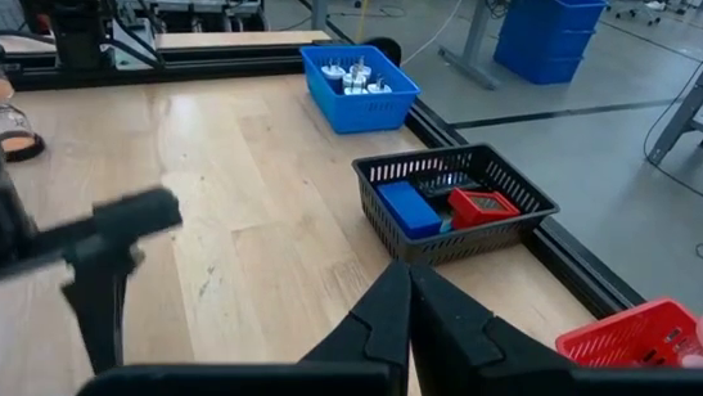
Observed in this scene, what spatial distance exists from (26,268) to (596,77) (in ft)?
12.582

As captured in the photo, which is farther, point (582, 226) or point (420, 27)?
point (420, 27)

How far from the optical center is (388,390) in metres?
0.035

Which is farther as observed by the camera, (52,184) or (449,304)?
(52,184)

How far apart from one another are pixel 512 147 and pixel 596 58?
2068 mm

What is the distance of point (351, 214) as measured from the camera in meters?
0.405

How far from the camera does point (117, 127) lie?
474 mm

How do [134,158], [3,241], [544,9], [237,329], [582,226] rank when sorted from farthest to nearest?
1. [544,9]
2. [582,226]
3. [134,158]
4. [237,329]
5. [3,241]

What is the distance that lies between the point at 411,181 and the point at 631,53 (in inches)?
178.04

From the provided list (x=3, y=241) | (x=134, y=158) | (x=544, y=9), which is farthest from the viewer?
(x=544, y=9)

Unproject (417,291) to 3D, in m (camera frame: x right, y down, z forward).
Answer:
(0.014, 0.019, 0.086)

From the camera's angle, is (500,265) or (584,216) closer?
(500,265)

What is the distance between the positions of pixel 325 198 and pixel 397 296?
337mm

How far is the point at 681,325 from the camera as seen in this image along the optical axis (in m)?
0.272

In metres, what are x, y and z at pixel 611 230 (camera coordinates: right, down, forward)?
(1.150, 0.145, 1.802)

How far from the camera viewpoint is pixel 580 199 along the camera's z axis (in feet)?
6.447

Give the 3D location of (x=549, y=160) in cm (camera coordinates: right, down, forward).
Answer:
(106.6, -20.4, 221.9)

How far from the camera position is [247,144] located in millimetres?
479

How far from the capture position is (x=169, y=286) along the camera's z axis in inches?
12.53

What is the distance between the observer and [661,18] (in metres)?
5.047

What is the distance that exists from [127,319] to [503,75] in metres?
3.236

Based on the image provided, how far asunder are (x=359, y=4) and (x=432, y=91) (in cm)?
168.2

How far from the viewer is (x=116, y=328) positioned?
20.1cm
